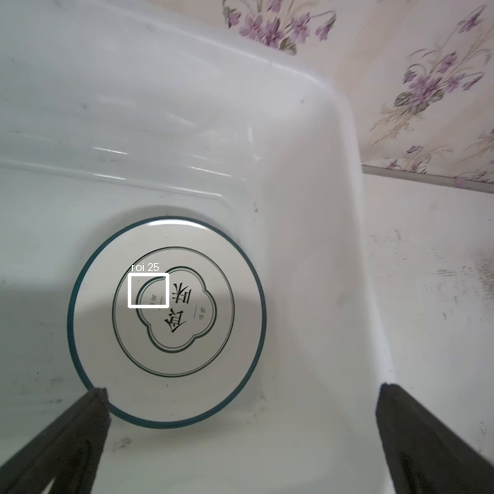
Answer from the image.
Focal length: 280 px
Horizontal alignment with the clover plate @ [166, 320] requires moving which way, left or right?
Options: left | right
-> left
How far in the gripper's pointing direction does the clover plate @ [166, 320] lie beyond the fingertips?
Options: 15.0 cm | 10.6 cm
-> 15.0 cm
